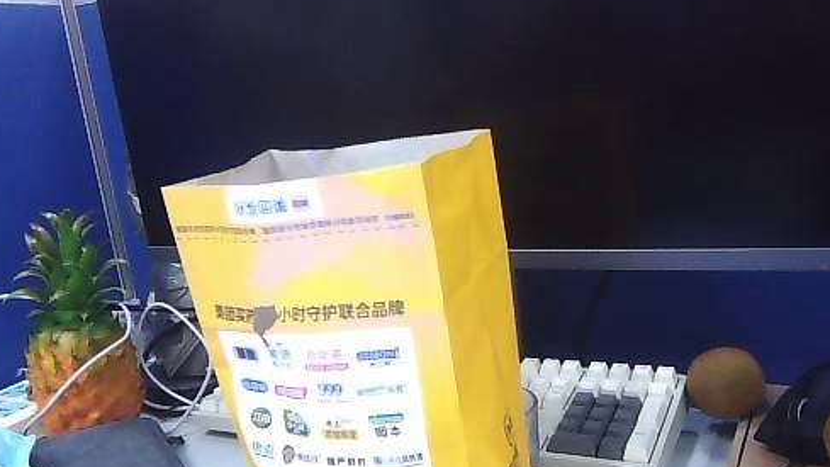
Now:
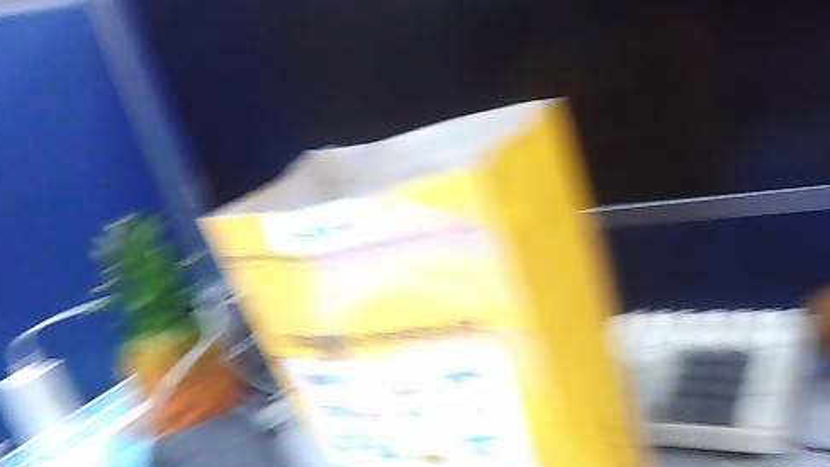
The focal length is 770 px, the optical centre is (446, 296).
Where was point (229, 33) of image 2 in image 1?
[196, 50]
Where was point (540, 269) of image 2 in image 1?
[461, 267]
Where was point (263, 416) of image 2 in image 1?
[171, 424]
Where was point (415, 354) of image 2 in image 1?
[340, 330]
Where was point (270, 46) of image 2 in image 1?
[233, 67]
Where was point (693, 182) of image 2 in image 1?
[600, 236]
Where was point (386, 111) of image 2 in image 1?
[334, 140]
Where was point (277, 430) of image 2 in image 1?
[184, 438]
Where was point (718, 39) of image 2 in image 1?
[632, 114]
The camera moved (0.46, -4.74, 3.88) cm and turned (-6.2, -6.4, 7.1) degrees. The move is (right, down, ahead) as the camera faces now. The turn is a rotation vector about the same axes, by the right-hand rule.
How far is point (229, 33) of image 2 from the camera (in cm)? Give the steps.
Match in image 1: (196, 50)
Lens distortion: small
Without the rotation = (196, 50) rotated by (6.2, 6.4, -7.1) degrees = (247, -7)
Parallax in y = -7 - 33 = -40 px
Pixels from centre = -7 - 296 = -303 px
Depth = (focal length · move down - pixels from centre · move ahead) / parallax = (770 · (-4.74) - (-303) · 3.88) / (-40) = (-3649.8 - (-1175.64)) / (-40) = -2474.16 / (-40) = 61.9 cm
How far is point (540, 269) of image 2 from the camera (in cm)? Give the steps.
Match in image 1: (461, 267)
Lens distortion: small
Without the rotation = (461, 267) rotated by (6.2, 6.4, -7.1) degrees = (539, 175)
Parallax in y = 175 - 269 = -94 px
Pixels from centre = 175 - 296 = -121 px
Depth = (focal length · move down - pixels from centre · move ahead) / parallax = (770 · (-4.74) - (-121) · 3.88) / (-94) = (-3649.8 - (-469.48)) / (-94) = -3180.32 / (-94) = 33.8 cm
